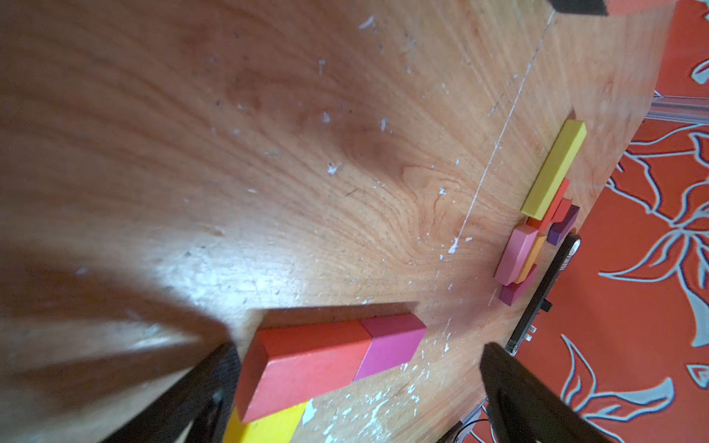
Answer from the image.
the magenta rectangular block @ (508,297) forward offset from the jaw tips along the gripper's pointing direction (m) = 0.178
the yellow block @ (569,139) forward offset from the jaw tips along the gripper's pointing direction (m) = 0.170
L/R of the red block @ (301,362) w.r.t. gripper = left
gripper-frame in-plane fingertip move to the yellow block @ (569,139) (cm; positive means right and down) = [19.4, -4.3]
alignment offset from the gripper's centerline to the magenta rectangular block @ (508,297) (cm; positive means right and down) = [19.3, 14.6]
